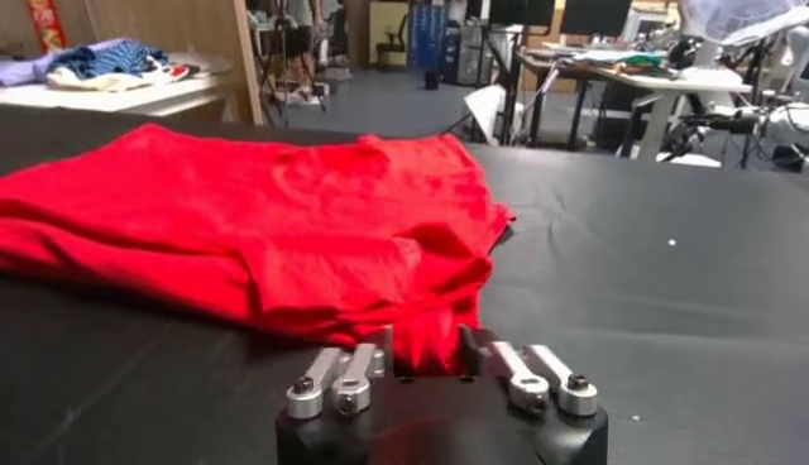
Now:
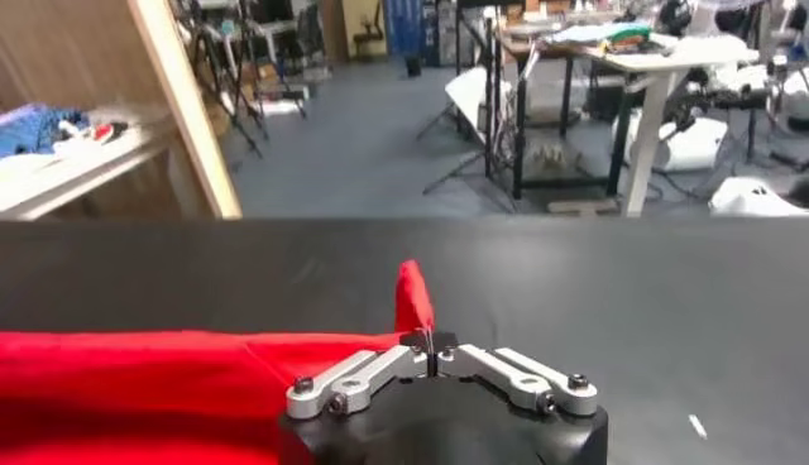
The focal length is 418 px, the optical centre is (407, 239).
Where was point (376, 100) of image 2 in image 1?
[393, 105]
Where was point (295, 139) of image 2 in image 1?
[313, 129]
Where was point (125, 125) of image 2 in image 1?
[198, 69]
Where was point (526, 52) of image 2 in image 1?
[547, 68]
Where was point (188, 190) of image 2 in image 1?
hidden
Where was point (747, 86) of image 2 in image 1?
[739, 112]
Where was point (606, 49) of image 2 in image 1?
[620, 70]
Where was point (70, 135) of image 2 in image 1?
[154, 67]
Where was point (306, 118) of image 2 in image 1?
[325, 111]
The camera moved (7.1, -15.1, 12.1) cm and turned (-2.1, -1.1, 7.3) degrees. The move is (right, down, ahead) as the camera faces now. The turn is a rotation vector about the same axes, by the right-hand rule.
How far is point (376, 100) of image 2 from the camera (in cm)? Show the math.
In image 1: (393, 105)
Lens distortion: small
Corrected for the turn = (393, 105) rotated by (2.1, 1.1, -7.3) degrees = (383, 90)
Parallax in y = 90 − 100 = -10 px
Pixels from centre = 90 − 239 = -149 px
Depth = (focal length × move down − pixels from centre × move ahead) ÷ parallax = (418 × (-15.1) − (-149) × 12.1) ÷ (-10) = (-6311.8 − (-1802.9)) ÷ (-10) = -4508.9 ÷ (-10) = 450.9 cm
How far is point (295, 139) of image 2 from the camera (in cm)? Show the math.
In image 1: (313, 129)
Lens distortion: small
Corrected for the turn = (313, 129) rotated by (2.1, 1.1, -7.3) degrees = (306, 125)
Parallax in y = 125 − 139 = -14 px
Pixels from centre = 125 − 239 = -114 px
Depth = (focal length × move down − pixels from centre × move ahead) ÷ parallax = (418 × (-15.1) − (-114) × 12.1) ÷ (-14) = (-6311.8 − (-1379.4)) ÷ (-14) = -4932.4 ÷ (-14) = 352.3 cm
